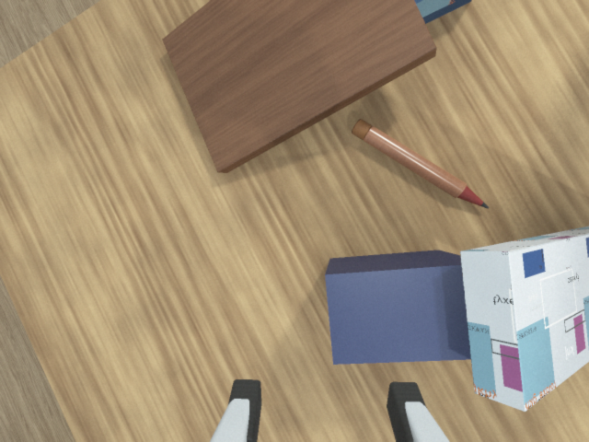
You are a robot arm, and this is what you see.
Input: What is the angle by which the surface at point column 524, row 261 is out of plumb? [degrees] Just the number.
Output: 50
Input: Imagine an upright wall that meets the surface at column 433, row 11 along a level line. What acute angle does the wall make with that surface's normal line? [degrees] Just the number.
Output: 90
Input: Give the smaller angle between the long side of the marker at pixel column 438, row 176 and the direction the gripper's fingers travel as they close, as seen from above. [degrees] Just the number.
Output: 33
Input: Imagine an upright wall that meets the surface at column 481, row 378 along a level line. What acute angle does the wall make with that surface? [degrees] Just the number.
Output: 40
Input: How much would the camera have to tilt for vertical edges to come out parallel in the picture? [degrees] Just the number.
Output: 82
